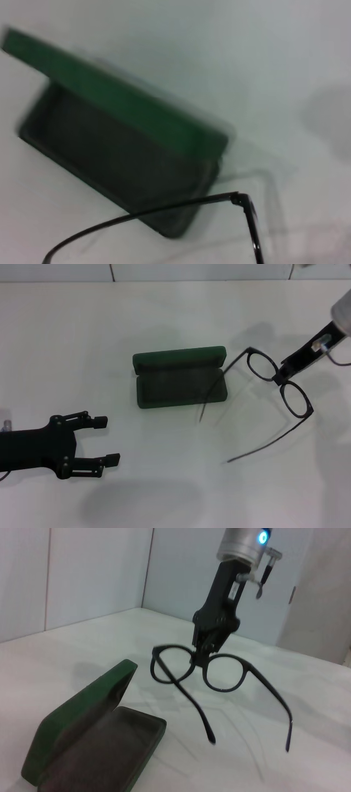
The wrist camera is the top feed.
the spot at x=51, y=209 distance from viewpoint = 32.2 centimeters
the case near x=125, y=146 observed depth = 31.7 centimeters
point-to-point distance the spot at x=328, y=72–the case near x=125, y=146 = 17.1 centimeters
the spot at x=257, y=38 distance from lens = 31.6 centimeters
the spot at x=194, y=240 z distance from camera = 28.4 centimeters
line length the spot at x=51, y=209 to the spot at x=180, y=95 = 14.6 centimeters
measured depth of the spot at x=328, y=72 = 29.3 centimeters
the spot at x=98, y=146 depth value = 32.3 centimeters
